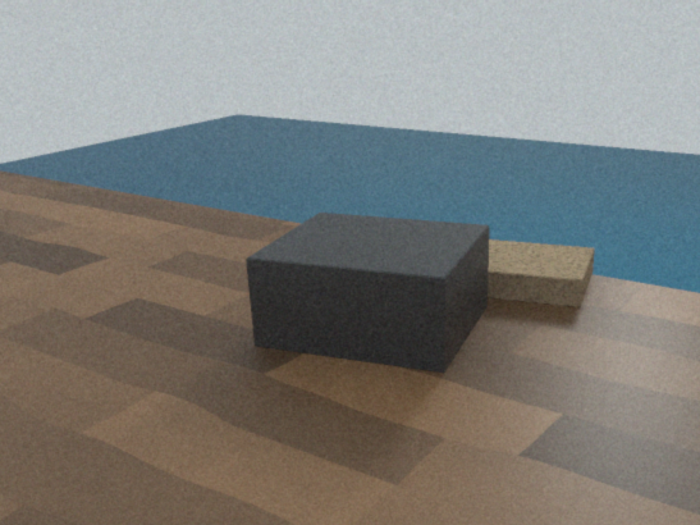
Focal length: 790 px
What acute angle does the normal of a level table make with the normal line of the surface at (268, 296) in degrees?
Roughly 90 deg.
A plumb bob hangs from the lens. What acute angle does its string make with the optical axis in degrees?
Roughly 71 deg.
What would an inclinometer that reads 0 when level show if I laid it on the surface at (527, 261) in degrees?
Roughly 0 deg.
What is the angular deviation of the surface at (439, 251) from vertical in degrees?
Roughly 90 deg.
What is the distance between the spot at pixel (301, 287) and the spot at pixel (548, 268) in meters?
Roughly 0.182 m.
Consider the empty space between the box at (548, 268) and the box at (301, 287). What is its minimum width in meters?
Roughly 0.015 m.
